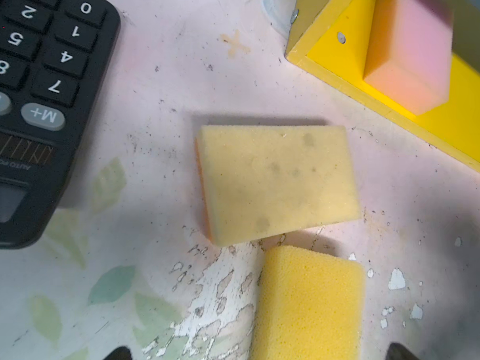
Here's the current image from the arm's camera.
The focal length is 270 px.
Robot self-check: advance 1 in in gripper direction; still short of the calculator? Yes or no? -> yes
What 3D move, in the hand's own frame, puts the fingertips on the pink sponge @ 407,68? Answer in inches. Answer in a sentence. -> Head 5.0 in right, 3.2 in up and 7.0 in forward.
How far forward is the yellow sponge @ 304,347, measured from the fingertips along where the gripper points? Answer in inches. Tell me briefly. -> Something like 1.9 in.
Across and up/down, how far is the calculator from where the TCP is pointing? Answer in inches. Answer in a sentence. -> You'd go 4.7 in left and 3.8 in up.
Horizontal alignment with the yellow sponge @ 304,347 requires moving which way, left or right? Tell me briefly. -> Easy: right.
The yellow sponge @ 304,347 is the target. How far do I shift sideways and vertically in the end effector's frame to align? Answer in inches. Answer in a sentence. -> The alignment correction needed for the yellow sponge @ 304,347 in the gripper frame is 1.2 in right and 2.4 in down.
